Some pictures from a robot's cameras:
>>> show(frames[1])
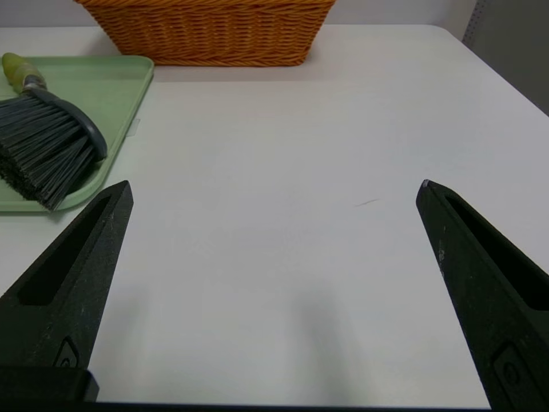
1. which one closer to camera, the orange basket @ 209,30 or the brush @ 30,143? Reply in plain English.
The brush is closer to the camera.
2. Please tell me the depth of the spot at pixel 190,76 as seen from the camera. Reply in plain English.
Its depth is about 42.8cm.
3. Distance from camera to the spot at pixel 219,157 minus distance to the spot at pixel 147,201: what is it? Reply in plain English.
by 4.4cm
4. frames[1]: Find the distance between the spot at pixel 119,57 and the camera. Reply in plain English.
Its depth is about 43.6cm.
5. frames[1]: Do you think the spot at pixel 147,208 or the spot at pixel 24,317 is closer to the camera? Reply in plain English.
The spot at pixel 24,317 is closer to the camera.
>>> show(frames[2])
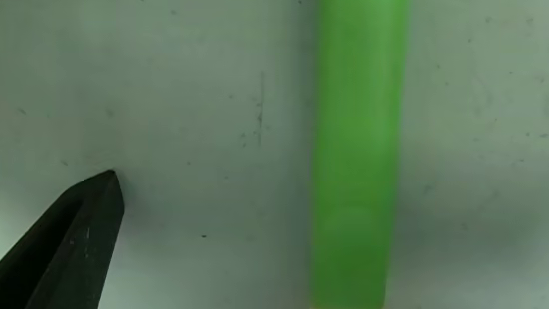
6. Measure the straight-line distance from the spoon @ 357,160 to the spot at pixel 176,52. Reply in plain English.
3.7cm or so.
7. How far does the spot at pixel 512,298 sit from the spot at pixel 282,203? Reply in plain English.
Best guess: 5.1cm.
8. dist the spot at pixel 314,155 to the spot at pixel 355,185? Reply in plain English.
About 1.5cm.
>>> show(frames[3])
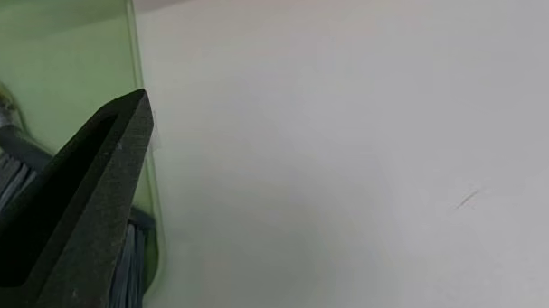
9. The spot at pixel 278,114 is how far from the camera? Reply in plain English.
Close to 41.7cm.
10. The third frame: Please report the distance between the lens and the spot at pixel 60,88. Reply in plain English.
It's about 45.5cm away.
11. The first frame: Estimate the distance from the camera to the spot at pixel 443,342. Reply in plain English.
Roughly 20.1cm from the viewpoint.
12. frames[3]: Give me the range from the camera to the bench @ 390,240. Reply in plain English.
The depth is 37.5cm.
